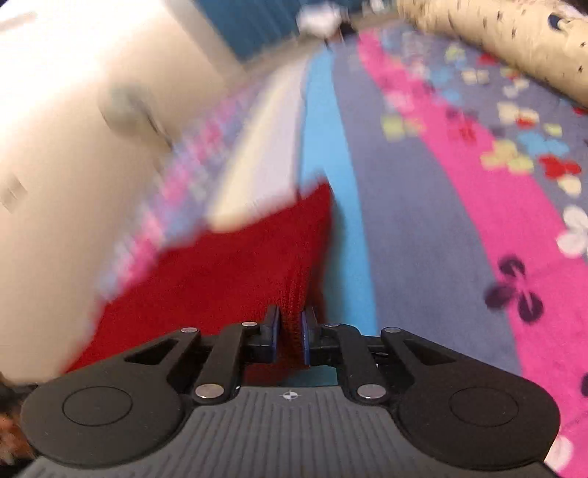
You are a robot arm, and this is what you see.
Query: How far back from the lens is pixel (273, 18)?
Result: It's roughly 183.1 cm from the lens.
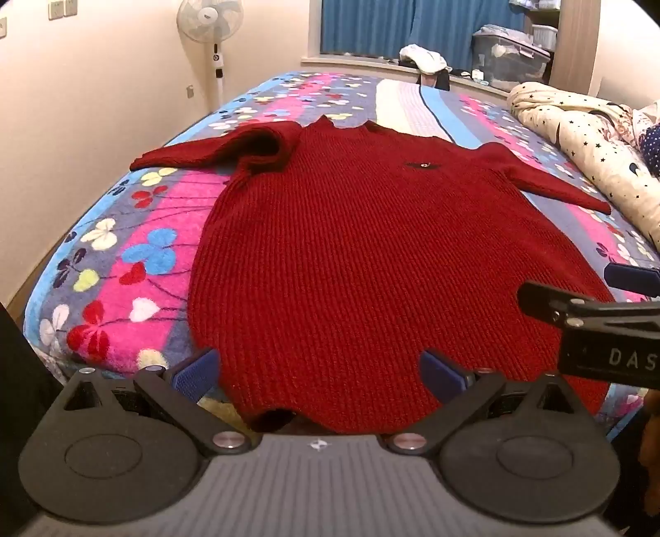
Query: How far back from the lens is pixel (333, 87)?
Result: It's roughly 110.5 cm from the lens.
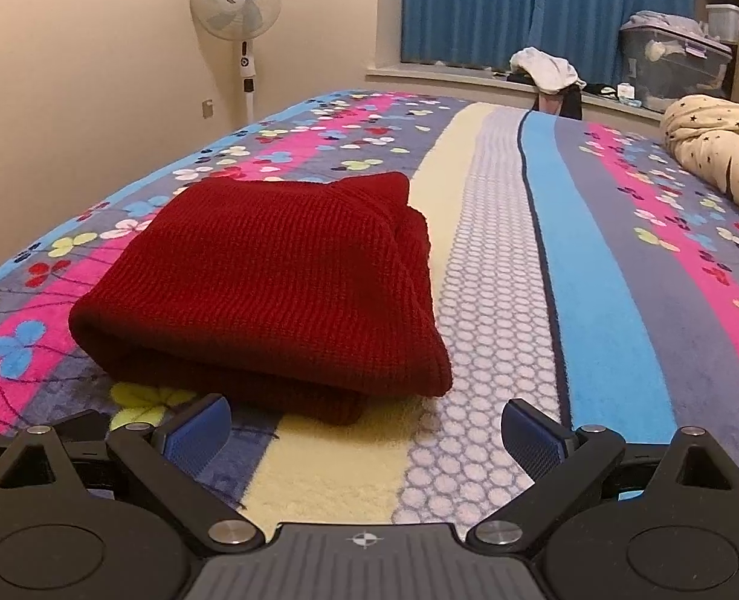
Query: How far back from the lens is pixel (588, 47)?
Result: It's roughly 217.7 cm from the lens.
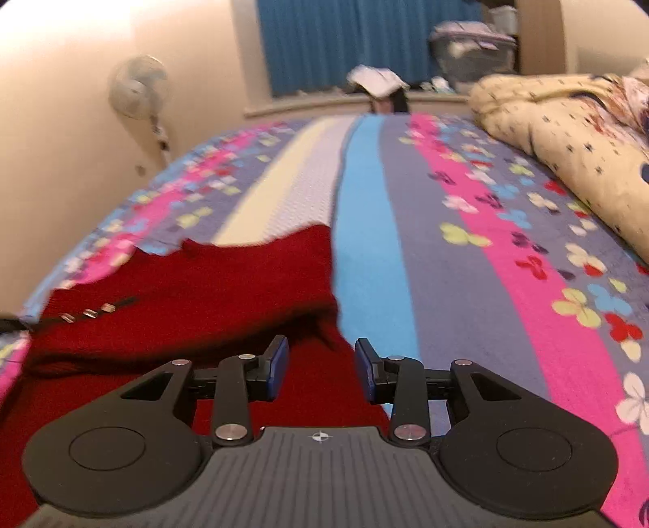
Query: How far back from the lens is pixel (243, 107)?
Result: It's roughly 178.0 cm from the lens.
